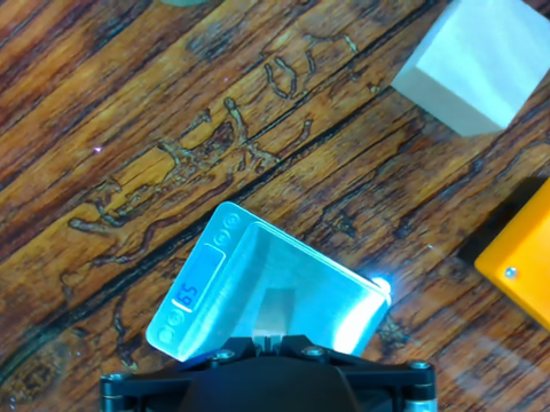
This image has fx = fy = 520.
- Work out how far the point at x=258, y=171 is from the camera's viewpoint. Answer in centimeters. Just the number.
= 32.9
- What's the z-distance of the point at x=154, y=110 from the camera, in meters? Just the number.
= 0.327
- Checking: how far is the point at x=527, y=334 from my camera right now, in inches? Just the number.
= 13.2
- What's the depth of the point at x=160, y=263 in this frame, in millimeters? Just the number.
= 332
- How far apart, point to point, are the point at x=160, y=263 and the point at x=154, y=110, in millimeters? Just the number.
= 98
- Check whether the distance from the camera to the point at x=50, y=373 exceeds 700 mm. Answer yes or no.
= No
